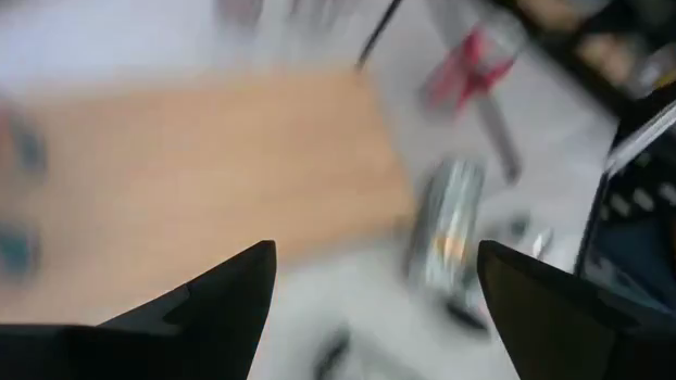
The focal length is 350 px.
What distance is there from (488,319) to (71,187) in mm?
401

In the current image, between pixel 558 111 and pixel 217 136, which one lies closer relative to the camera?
pixel 217 136

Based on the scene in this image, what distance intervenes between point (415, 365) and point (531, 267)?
0.34 metres

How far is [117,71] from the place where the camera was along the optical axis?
0.37m

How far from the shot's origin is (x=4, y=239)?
0.24m

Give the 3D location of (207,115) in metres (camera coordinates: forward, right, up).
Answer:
(0.333, -0.123, 0.070)

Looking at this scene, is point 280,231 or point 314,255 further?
point 314,255

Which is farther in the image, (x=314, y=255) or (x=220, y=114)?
(x=314, y=255)

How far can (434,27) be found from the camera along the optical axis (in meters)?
0.54

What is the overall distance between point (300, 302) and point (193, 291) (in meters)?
0.30

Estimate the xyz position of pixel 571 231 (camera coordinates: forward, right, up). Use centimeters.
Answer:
(50.7, 34.2, -6.2)

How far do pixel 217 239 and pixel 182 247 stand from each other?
2.9cm

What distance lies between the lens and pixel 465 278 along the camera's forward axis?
1.222 ft

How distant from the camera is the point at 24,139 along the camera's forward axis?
27.8 cm

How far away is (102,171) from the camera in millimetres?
289

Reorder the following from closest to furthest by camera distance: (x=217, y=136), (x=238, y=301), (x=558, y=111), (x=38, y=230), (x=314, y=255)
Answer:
(x=238, y=301) < (x=38, y=230) < (x=217, y=136) < (x=314, y=255) < (x=558, y=111)

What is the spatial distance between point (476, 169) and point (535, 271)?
0.35 m

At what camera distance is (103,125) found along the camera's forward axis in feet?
0.99

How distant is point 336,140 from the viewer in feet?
1.22

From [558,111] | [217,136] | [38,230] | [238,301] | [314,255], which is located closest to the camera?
[238,301]

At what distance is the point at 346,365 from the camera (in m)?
0.35

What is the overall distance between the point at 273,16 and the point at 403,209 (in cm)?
29.9

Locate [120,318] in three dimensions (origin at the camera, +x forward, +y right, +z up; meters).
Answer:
(0.061, -0.038, -0.023)
